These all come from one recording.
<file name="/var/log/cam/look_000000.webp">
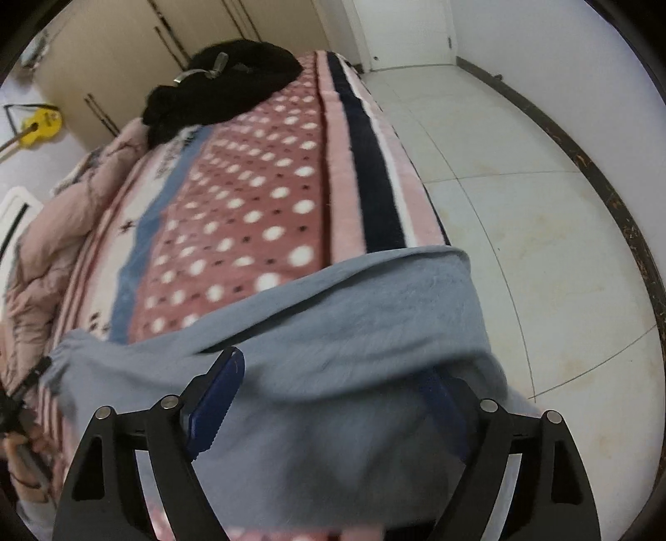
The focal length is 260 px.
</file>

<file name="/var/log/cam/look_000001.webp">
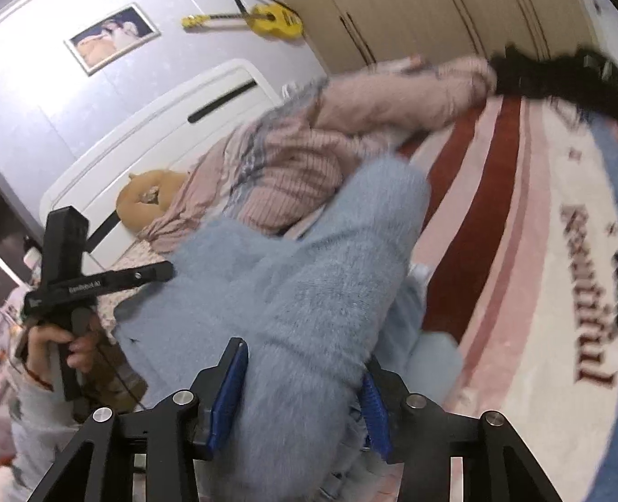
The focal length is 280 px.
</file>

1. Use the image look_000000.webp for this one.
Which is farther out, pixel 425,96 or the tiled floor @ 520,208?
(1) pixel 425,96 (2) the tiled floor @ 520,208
1
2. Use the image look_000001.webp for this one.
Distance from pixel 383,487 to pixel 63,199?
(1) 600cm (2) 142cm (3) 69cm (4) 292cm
2
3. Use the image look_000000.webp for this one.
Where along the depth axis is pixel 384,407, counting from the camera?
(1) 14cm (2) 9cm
1
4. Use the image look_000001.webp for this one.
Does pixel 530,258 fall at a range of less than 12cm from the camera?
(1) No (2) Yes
1
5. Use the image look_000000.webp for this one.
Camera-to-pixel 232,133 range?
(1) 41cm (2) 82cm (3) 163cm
1
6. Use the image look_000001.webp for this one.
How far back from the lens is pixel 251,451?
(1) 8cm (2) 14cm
1
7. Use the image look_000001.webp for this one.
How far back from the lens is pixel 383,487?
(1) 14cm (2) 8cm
1
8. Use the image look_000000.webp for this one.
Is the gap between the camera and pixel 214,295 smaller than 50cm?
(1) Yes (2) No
1
